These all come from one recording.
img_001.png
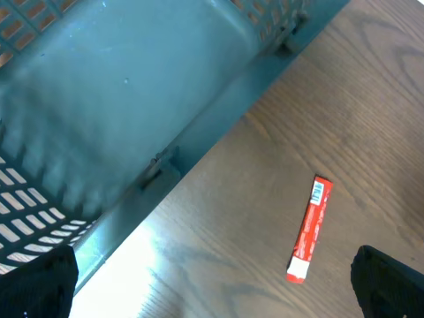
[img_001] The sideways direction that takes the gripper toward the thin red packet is right.
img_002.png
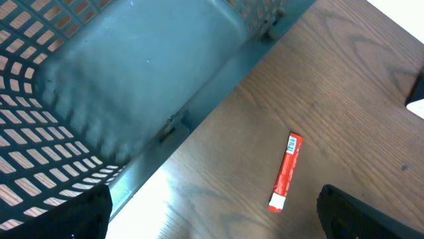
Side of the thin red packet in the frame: right.
